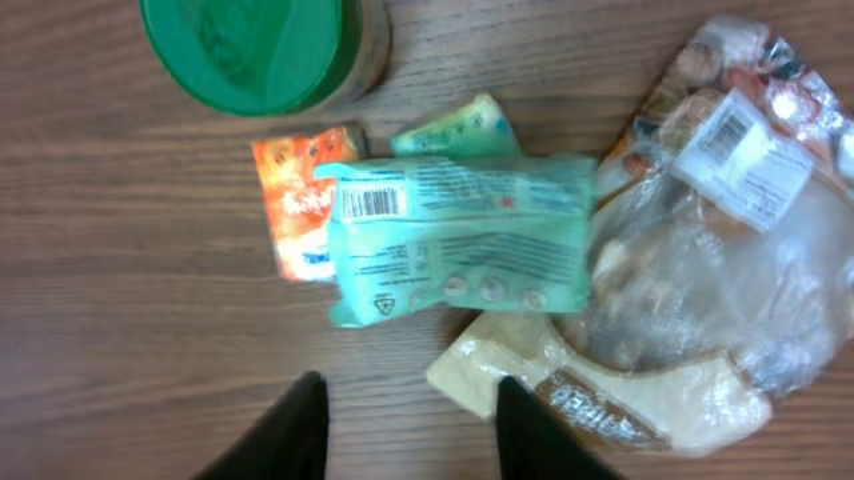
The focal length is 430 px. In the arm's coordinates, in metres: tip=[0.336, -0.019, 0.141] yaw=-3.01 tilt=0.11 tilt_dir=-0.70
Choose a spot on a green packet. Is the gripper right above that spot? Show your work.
Green packet: pixel (461, 234)
Going straight down, the gripper lands at: (440, 250)
Error right in the image ≈ 0.008 m
Error up in the image ≈ 0.007 m
Image right, in the arm's axes = (cos(yaw), sin(yaw)) = (cos(-3.01), sin(-3.01)) = (-0.991, -0.131)
Image up, in the arm's axes = (-sin(yaw), cos(yaw)) = (0.131, -0.991)
Move = error right × image right + error up × image up = 0.008 × (-0.991, -0.131) + 0.007 × (0.131, -0.991) = (-0.007, -0.008) m
Target = tip + move = (0.336, -0.019) + (-0.007, -0.008) = (0.329, -0.027) m
Distance to move = √((-0.007)² + (-0.008)²) = 0.011 m
Lined up (within 0.02 m)? 0.011 < 0.02, so yes
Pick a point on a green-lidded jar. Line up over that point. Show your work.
Green-lidded jar: pixel (268, 58)
Going straight down, the gripper lands at: (440, 250)
Error right in the image ≈ -0.055 m
Error up in the image ≈ 0.073 m
Image right, in the arm's axes = (cos(yaw), sin(yaw)) = (cos(-3.01), sin(-3.01)) = (-0.991, -0.131)
Image up, in the arm's axes = (-sin(yaw), cos(yaw)) = (0.131, -0.991)
Move = error right × image right + error up × image up = -0.055 × (-0.991, -0.131) + 0.073 × (0.131, -0.991) = (0.064, -0.065) m
Target = tip + move = (0.336, -0.019) + (0.064, -0.065) = (0.400, -0.084) m
Distance to move = √(0.064² + (-0.065)²) = 0.091 m
Lined up to begin with (within 0.02 m)? 0.091 ≥ 0.02, so no
